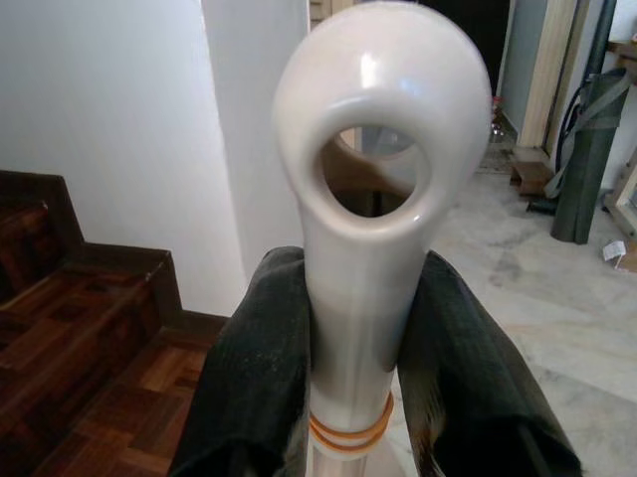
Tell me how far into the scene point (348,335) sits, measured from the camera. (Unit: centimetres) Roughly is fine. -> 7
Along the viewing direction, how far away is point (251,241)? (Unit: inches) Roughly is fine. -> 35
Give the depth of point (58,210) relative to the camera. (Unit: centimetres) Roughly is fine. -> 90
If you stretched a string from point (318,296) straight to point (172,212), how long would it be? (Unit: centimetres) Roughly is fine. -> 82
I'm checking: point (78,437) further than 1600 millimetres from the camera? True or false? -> False
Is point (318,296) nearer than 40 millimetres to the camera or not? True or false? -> False
